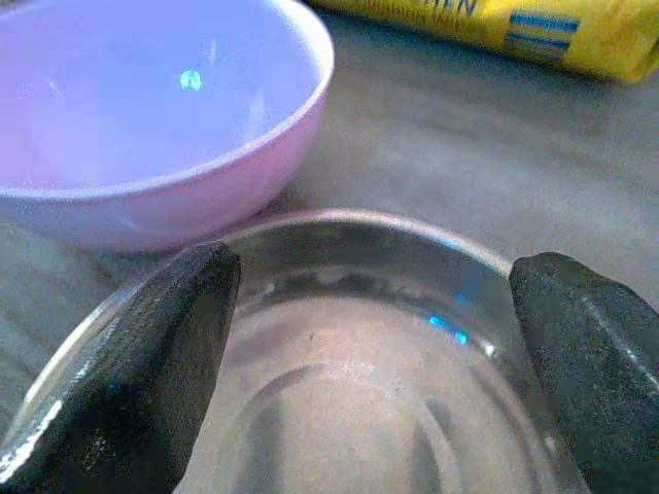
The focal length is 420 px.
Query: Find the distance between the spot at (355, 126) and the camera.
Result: 8.6 inches
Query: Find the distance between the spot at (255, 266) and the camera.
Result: 5.6 inches
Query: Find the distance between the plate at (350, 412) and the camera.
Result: 4.8 inches
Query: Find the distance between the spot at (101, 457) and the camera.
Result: 2.1 inches
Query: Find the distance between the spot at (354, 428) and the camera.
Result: 4.7 inches
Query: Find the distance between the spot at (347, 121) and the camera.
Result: 8.7 inches
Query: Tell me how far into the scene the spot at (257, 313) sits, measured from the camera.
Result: 5.4 inches
